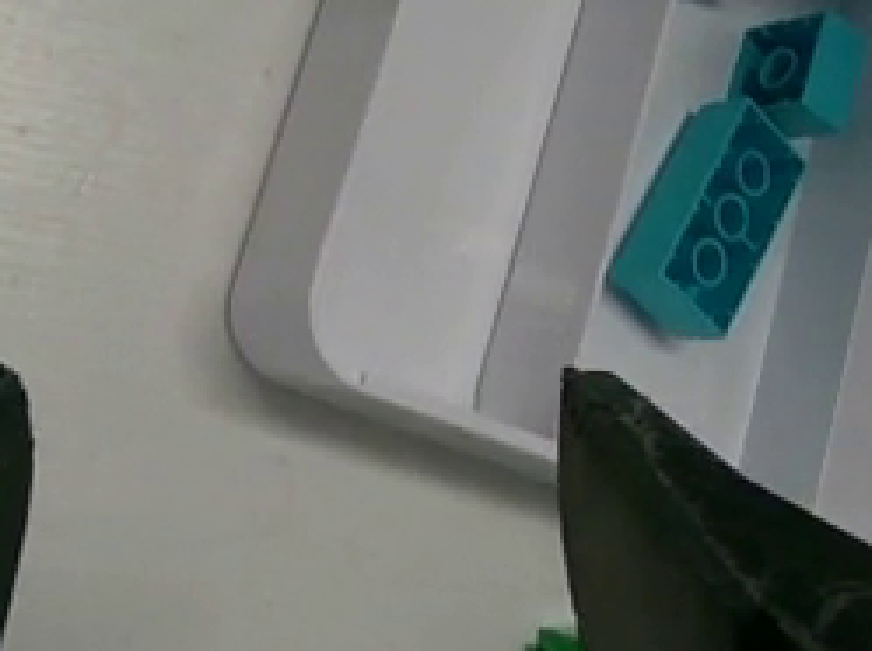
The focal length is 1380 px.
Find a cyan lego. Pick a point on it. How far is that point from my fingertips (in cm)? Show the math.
Where the fingertips would meet: at (288, 399), depth ≈ 14.9 cm
Cyan lego: at (726, 187), depth ≈ 39.6 cm
Ahead = object depth - fingertip depth = 39.6 - 14.9 = 24.7 cm
Right of the fingertips ≈ 11.7 cm
Down from the fingertips ≈ -3.3 cm
Total distance = sqrt(ahead^2 + right^2 + down^2) = sqrt(24.7^2 + 11.7^2 + (-3.3)^2) = 27.5 cm
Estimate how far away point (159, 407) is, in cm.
32.6
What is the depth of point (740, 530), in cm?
9.6
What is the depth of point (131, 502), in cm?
32.2
